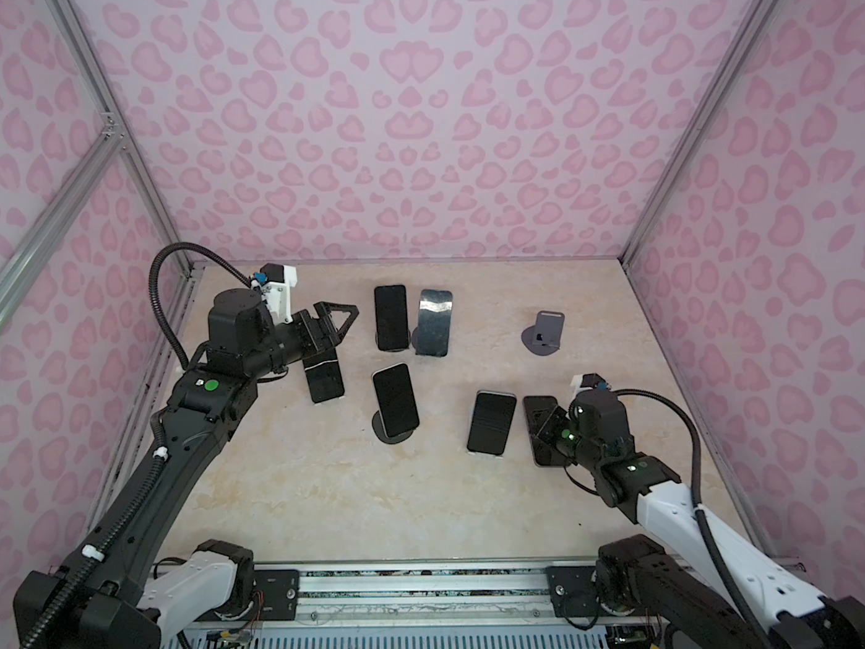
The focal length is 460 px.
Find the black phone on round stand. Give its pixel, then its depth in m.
(393, 386), 0.837 m
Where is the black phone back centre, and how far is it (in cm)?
(391, 303), 99.5 cm
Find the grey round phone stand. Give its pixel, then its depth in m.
(544, 338), 1.020 m
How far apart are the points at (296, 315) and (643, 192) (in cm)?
93.3
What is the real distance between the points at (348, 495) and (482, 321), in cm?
50.4
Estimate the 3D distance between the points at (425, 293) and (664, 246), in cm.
61.1
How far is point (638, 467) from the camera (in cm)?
62.0
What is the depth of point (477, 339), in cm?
107.9
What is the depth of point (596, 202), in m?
1.136
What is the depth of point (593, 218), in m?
1.170
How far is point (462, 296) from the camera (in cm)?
117.3
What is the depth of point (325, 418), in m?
0.949
